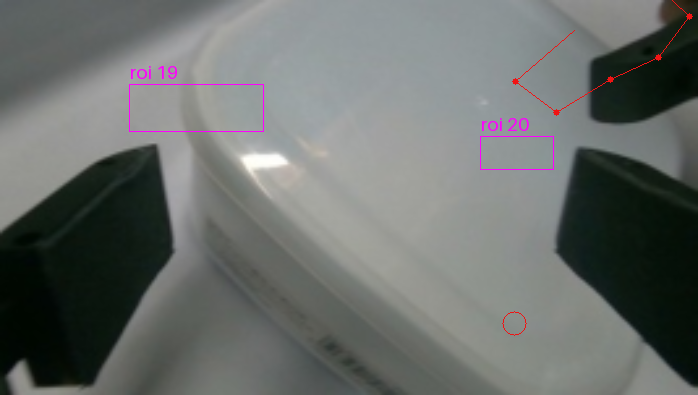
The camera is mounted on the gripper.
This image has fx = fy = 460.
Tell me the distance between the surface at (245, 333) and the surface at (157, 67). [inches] 4.0 inches.
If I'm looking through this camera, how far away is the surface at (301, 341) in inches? 5.3 inches.
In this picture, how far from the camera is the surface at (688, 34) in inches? 4.2 inches.
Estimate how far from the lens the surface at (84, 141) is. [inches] 5.5 inches.
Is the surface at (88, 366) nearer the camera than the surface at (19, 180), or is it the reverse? The surface at (88, 366).
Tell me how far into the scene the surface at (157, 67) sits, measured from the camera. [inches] 6.4 inches.
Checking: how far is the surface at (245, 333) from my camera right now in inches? 5.2 inches.
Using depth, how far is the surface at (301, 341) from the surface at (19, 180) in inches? 3.7 inches.
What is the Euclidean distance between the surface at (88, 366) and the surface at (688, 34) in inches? 5.7 inches.
